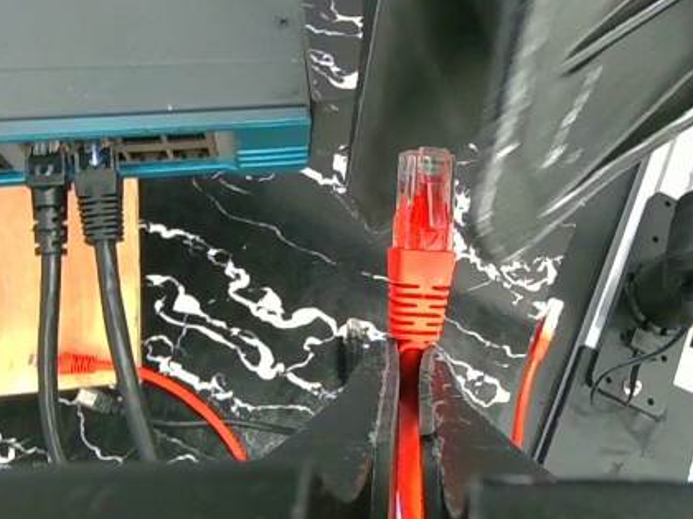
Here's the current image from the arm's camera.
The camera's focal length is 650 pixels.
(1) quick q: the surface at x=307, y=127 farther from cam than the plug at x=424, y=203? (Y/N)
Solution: Y.
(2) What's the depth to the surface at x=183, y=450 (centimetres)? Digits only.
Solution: 46.1
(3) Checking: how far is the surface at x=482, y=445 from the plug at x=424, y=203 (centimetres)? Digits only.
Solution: 6.5
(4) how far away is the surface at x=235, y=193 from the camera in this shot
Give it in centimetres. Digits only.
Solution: 53.1
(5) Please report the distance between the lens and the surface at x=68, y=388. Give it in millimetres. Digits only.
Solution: 461
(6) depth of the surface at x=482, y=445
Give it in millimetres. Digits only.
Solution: 86
